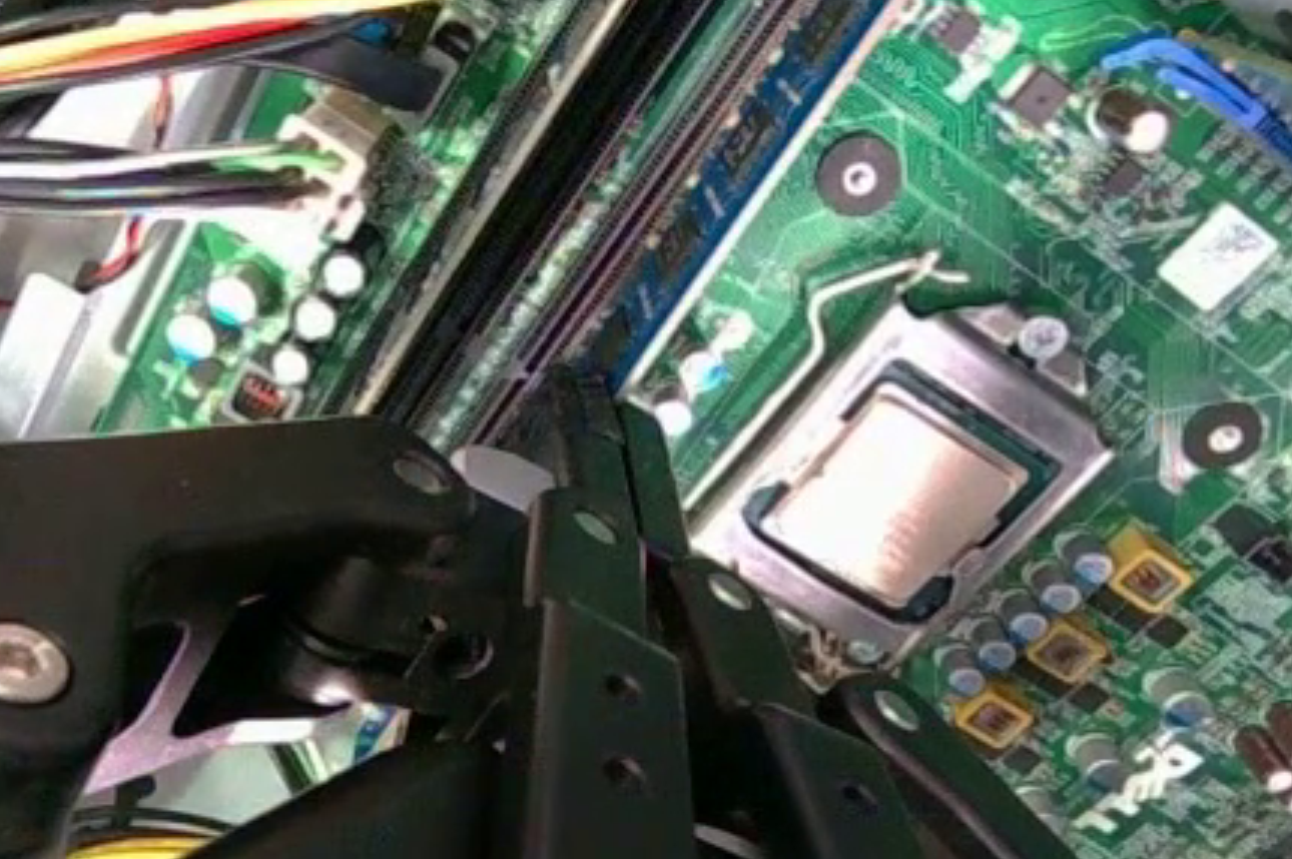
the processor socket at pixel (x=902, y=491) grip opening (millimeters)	32
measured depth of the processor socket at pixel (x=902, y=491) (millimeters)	194
